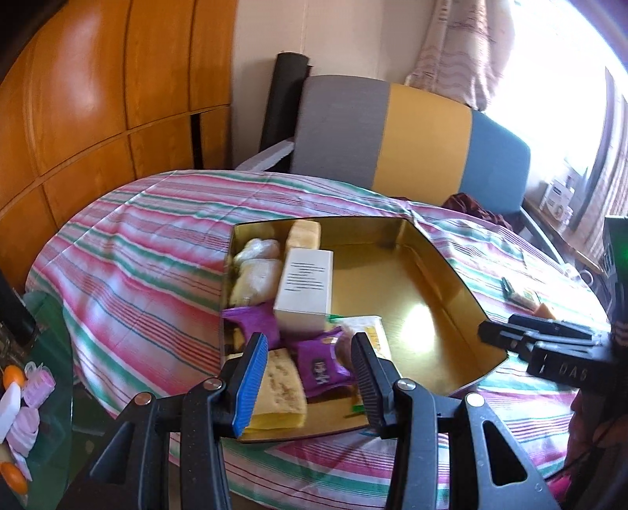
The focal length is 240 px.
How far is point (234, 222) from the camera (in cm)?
41.7
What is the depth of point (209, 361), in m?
0.22
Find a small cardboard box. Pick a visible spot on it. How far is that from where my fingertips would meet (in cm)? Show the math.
Where the fingertips would meet: at (308, 337), depth ≈ 13.1 cm
Small cardboard box: at (302, 308), depth ≈ 21.9 cm
Ahead = object depth - fingertip depth = 21.9 - 13.1 = 8.8 cm
Right of the fingertips ≈ -0.6 cm
Down from the fingertips ≈ -0.3 cm
Straight-line distance = √(ahead² + right² + down²) = √(8.8² + (-0.6)² + (-0.3)²) = 8.8 cm
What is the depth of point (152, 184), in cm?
55.4
